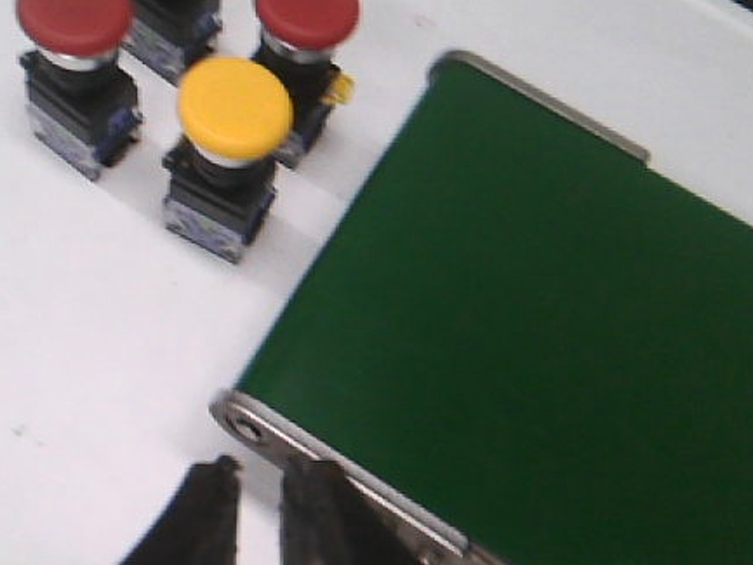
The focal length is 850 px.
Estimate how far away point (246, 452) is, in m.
0.32
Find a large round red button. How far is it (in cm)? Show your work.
Pixel: (73, 7)
Edges: (16, 9), (131, 9)
Size in pixels = 131 - 16 = 115 px
True size ≈ 3.7 cm
Depth = focal length · true size / size in pixels = 850 · 3.7 / 115 = 27.3 cm
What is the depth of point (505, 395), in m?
0.26
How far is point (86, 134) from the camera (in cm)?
32.1
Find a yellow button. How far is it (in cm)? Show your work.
Pixel: (235, 106)
Edges: (178, 108), (291, 108)
Size in pixels = 291 - 178 = 113 px
True size ≈ 3.7 cm
Depth = focal length · true size / size in pixels = 850 · 3.7 / 113 = 27.8 cm
